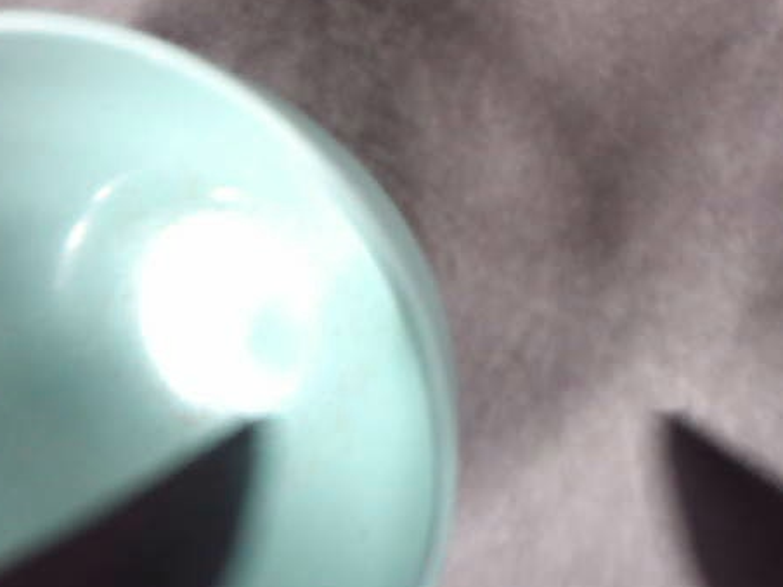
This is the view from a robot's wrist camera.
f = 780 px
### What planar move lines the claw up with the bowl at column 68, row 272, no forward motion? Roughly is fine. Say it as you would aloud.
Three inches left and zero inches up

